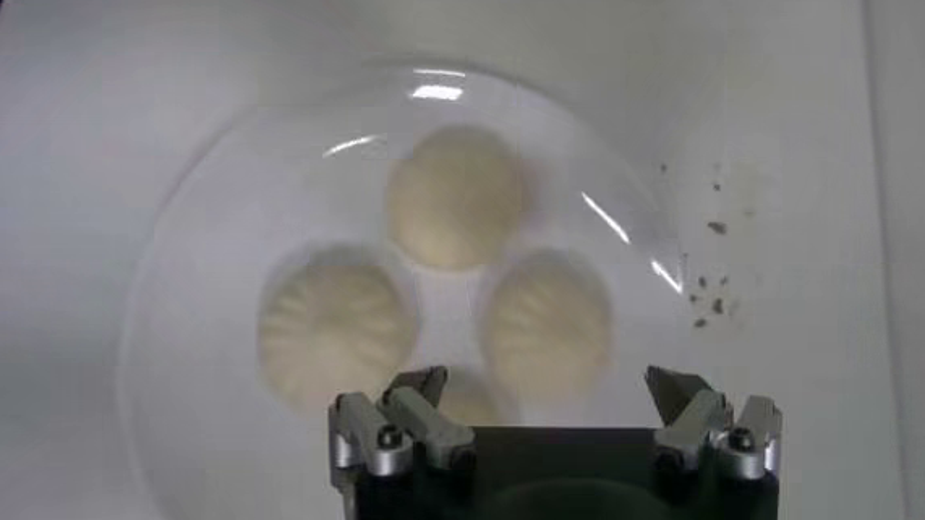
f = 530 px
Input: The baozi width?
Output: 8.2 cm
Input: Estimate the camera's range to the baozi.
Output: 32.6 cm
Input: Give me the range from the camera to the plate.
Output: 28.2 cm
